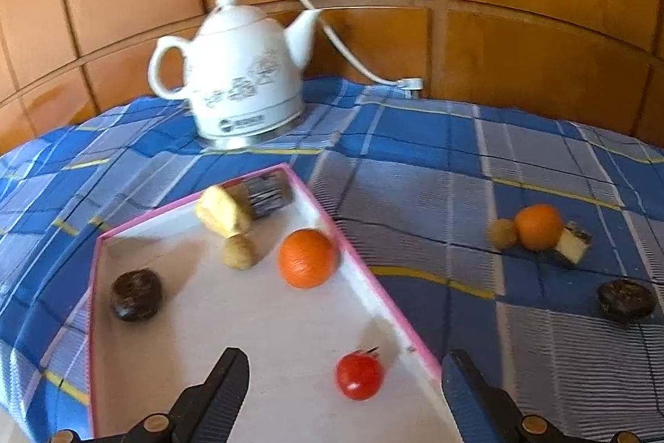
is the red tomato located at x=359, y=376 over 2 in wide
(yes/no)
No
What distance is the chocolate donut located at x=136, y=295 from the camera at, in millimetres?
Looks like 215 mm.
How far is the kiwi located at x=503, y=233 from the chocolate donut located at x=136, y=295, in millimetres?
Approximately 280 mm.
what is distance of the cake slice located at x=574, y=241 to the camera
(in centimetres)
23.1 cm.
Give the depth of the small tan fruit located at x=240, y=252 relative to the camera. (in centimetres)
About 24.5 cm from the camera.
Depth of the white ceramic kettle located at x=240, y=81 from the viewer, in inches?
Looks like 13.7 in.
